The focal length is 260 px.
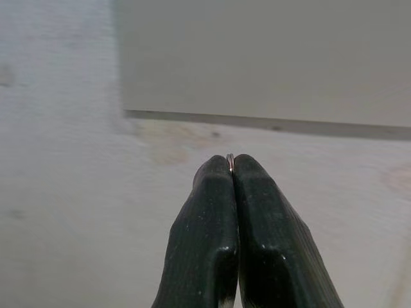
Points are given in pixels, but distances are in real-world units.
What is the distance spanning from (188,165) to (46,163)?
0.594 ft

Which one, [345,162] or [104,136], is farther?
[104,136]

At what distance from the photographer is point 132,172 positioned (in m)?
0.274

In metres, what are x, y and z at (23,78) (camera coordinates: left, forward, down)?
(0.188, 0.271, -0.076)

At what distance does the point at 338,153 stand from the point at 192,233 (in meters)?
0.182

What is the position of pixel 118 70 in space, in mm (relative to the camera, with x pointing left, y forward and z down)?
(77, 233, -72)

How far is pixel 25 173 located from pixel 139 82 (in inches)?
8.35

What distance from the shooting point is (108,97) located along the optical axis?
0.247m

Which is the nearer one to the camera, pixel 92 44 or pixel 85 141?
pixel 92 44

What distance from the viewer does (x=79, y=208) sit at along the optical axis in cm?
32.0

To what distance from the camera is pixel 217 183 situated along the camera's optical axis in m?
0.072

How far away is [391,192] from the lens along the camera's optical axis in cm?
20.6

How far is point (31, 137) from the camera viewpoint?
299mm

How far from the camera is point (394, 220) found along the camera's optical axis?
0.702ft

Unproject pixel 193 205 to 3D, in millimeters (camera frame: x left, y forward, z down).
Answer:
(3, 67, 14)

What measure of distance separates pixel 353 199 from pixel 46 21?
0.311 meters

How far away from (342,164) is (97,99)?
0.227 metres

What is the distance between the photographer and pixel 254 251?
58 millimetres

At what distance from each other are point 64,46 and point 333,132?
246 mm

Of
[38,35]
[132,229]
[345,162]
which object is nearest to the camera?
[345,162]

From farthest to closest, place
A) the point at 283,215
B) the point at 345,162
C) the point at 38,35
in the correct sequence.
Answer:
the point at 38,35 > the point at 345,162 > the point at 283,215

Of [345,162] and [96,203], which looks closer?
[345,162]

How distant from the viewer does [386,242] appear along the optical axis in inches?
8.78
